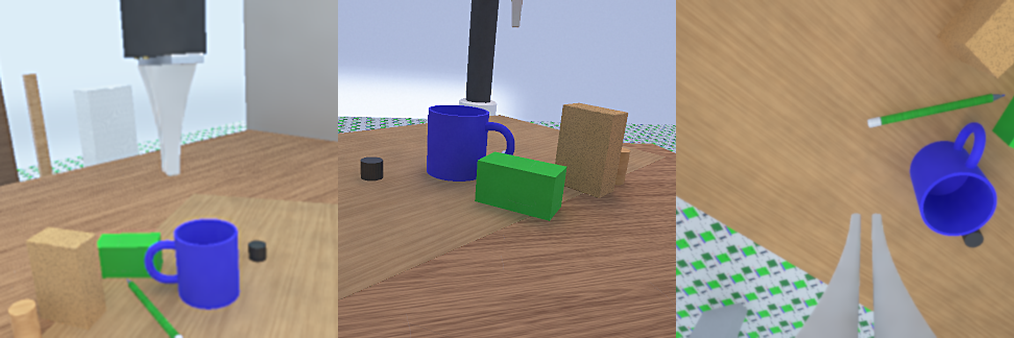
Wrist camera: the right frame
> Tell me how far into the scene the mug at pixel (953, 194) sits, measured from the camera. Report lengths in millimeters.
353 millimeters
> Quick one: depth of the box at pixel (999, 31)? Report lengths in millimeters.
197 millimeters
> Checking: how far is the cap at pixel (973, 238) from my camera right now? Report lengths in millimeters.
368 millimeters
> what is distance between the surface at (684, 39) and the box at pixel (999, 31)
Report lengths in millimeters.
284 millimeters
